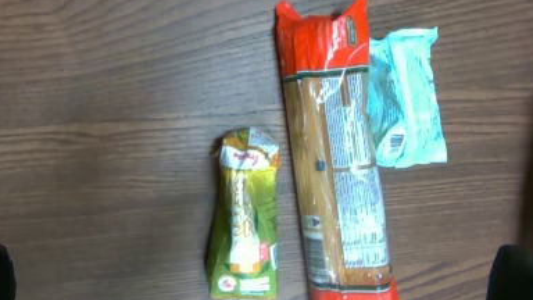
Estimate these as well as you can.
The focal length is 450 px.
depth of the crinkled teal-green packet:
396mm
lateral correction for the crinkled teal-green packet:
right 140mm
